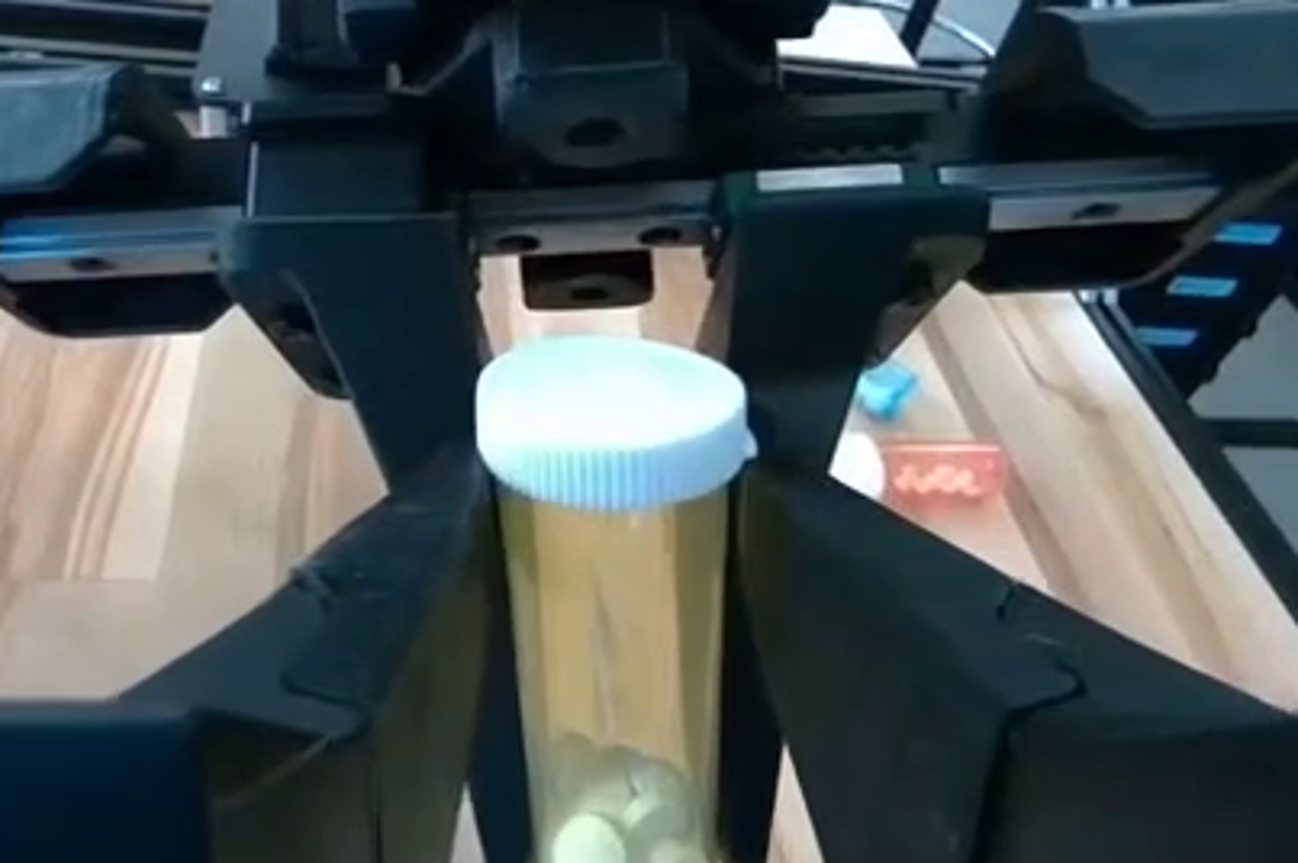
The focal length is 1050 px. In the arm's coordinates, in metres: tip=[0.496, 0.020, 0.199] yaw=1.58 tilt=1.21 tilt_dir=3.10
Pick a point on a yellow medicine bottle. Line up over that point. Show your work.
Yellow medicine bottle: at (613, 439)
Where the gripper would land: (634, 499)
Offset right in the image ~ -0.006 m
Offset up in the image ~ -0.006 m (measured parallel to the ground, though from here the point appears above the landing spot)
Image right, in the arm's axes = (cos(yaw), sin(yaw)) = (cos(1.58), sin(1.58)) = (-0.009, 1.000)
Image up, in the arm's axes = (-sin(yaw), cos(yaw)) = (-1.000, -0.009)
Move = offset right * image right + offset up * image up = -0.006 * (-0.009, 1.000) + (-0.006) * (-1.000, -0.009) = (0.006, -0.006) m
Target = tip + move = (0.496, 0.020) + (0.006, -0.006) = (0.502, 0.014) m
Distance to move = sqrt(0.006**2 + (-0.006)**2) = 0.008 m
Already lined up (within 0.02 m)? 0.008 < 0.02, so yes
